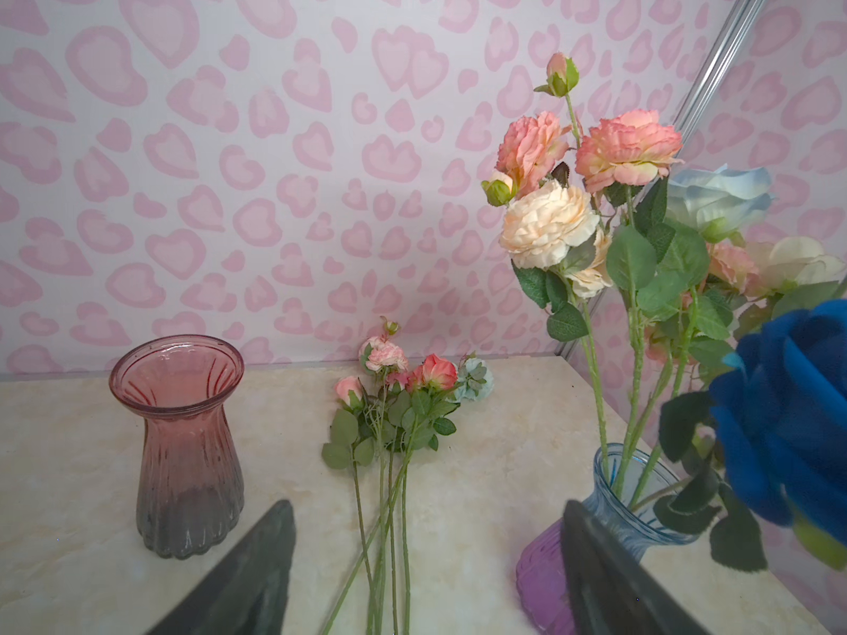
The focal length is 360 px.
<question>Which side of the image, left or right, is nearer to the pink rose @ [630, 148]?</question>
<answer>right</answer>
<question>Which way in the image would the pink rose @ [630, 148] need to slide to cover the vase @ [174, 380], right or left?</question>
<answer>left</answer>
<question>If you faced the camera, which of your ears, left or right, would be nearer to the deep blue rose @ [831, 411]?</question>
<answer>left</answer>
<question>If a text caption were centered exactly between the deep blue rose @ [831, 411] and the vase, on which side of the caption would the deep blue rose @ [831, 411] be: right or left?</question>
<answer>right</answer>
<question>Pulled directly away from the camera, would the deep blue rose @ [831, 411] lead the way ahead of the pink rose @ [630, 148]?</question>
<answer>no</answer>
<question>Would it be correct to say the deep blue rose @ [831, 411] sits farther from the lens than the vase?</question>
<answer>no</answer>
